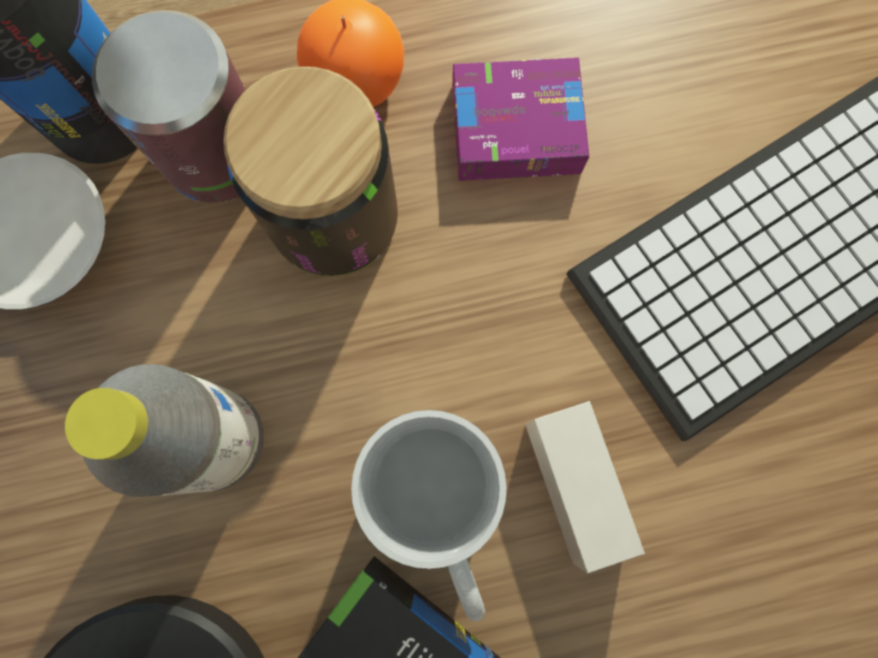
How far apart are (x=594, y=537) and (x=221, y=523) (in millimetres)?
227

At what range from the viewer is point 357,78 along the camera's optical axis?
1.490 feet

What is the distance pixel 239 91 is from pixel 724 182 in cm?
31.3

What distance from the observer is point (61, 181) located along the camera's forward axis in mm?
485

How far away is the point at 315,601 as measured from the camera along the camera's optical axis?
0.444 metres

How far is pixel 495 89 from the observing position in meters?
0.478

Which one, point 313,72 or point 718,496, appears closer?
point 313,72

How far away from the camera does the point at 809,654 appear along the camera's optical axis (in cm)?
43.9

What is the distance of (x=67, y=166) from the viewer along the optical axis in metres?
0.475

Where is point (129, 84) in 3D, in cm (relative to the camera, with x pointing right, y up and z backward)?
(-16.6, 13.1, -39.0)

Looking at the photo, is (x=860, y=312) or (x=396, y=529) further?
(x=860, y=312)

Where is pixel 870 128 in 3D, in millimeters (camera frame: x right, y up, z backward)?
(290, 135, -489)

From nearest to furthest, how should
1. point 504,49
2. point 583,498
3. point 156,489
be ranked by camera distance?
point 156,489
point 583,498
point 504,49

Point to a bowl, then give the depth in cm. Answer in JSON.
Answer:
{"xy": [45, 228], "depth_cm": 48.6}

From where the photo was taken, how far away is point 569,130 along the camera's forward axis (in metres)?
0.472

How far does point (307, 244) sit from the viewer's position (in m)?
0.412

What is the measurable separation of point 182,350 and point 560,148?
27.8 cm

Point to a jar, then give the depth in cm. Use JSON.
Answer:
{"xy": [314, 169], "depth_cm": 37.1}

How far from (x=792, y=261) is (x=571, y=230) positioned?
0.142m
